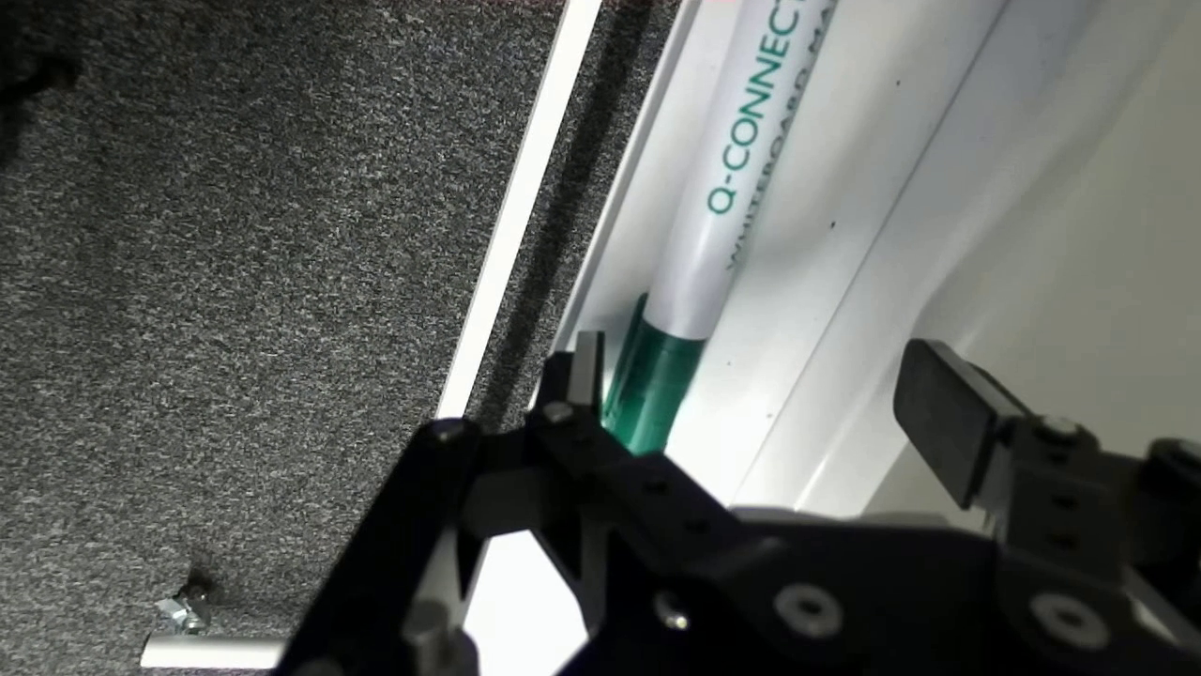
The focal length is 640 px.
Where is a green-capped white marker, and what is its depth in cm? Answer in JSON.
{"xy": [644, 409], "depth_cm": 17.2}
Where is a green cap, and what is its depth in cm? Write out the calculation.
Position in the image: (661, 358)
Endpoints: (616, 366), (686, 392)
Size in pixels = √((686 - 616)² + (392 - 366)²) = 75 px
Actual size ≈ 2.0 cm
Depth = focal length · actual size / size in pixels = 640 · 2.0 / 75 = 17.1 cm
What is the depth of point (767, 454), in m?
0.190
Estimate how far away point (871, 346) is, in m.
0.174
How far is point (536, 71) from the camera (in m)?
0.752
